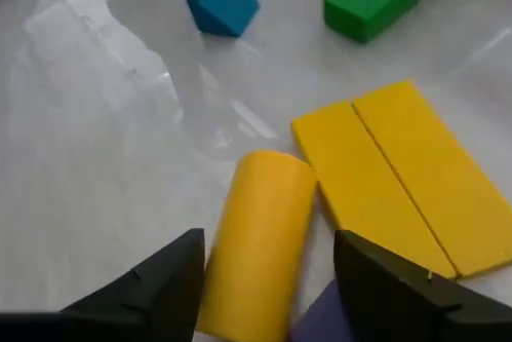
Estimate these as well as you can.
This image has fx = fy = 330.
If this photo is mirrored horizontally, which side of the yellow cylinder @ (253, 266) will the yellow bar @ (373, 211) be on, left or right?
Left
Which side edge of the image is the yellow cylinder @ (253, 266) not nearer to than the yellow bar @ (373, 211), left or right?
Right
